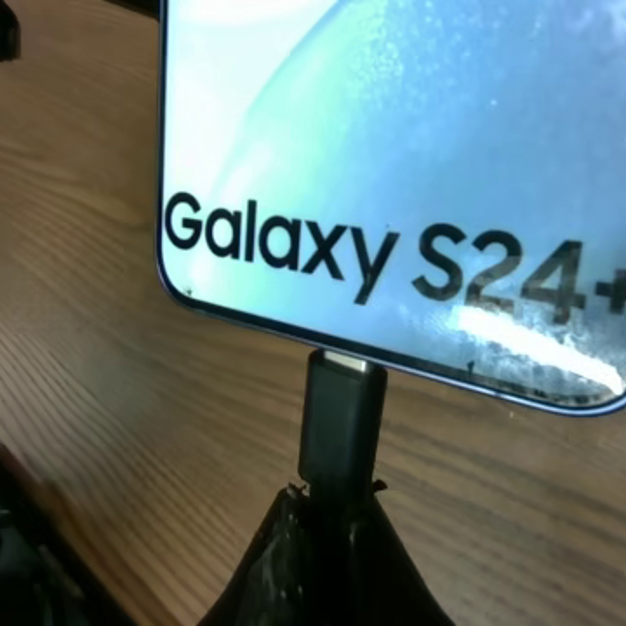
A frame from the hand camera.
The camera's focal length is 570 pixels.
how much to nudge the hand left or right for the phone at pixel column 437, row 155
0.5 inches to the right
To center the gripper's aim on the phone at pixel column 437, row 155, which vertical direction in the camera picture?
up
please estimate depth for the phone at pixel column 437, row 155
2.6 inches
